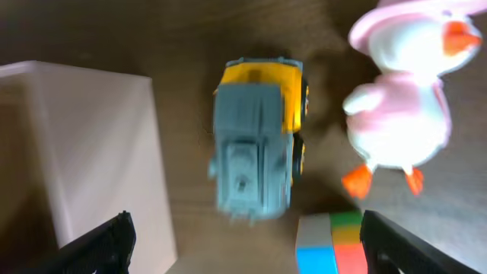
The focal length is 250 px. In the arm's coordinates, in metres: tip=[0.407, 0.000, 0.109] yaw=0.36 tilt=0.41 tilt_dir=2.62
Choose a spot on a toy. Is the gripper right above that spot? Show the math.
Toy: pixel (416, 34)
Where the gripper would land: (265, 186)
Offset right in the image ≈ 0.076 m
Offset up in the image ≈ 0.083 m
Image right, in the arm's axes = (cos(yaw), sin(yaw)) = (cos(0.36), sin(0.36)) = (0.936, 0.352)
Image up, in the arm's axes = (-sin(yaw), cos(yaw)) = (-0.352, 0.936)
Move = offset right * image right + offset up * image up = 0.076 * (0.936, 0.352) + 0.083 * (-0.352, 0.936) = (0.042, 0.104) m
Target = tip + move = (0.407, 0.000) + (0.042, 0.104) = (0.449, 0.104) m
Distance to move = sqrt(0.042^2 + 0.104^2) = 0.112 m
Lined up (within 0.02 m)? 0.112 >= 0.02, so no
